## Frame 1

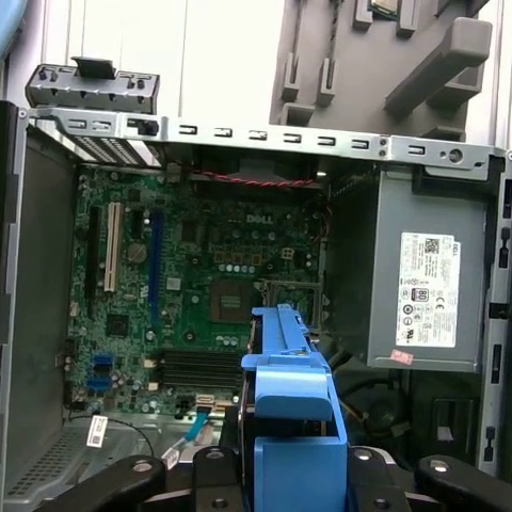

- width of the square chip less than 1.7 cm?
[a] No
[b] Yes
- a
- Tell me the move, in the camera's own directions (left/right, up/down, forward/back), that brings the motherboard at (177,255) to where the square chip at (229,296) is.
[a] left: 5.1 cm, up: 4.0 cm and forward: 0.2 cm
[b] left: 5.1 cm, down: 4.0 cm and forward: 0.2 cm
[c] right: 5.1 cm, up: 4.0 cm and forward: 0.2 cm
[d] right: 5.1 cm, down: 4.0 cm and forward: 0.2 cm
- d
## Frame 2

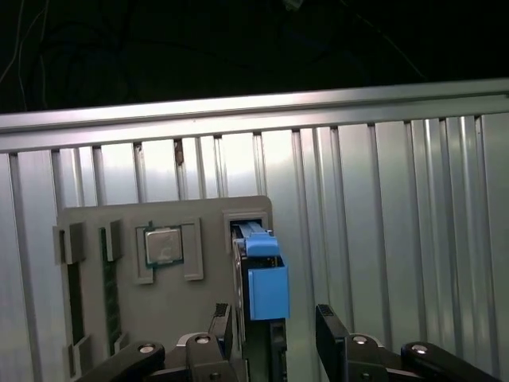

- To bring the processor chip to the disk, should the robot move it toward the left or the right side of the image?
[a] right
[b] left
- a
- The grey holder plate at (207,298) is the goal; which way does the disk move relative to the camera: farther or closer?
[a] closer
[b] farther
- b
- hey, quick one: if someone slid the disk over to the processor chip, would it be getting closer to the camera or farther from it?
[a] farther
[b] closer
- a
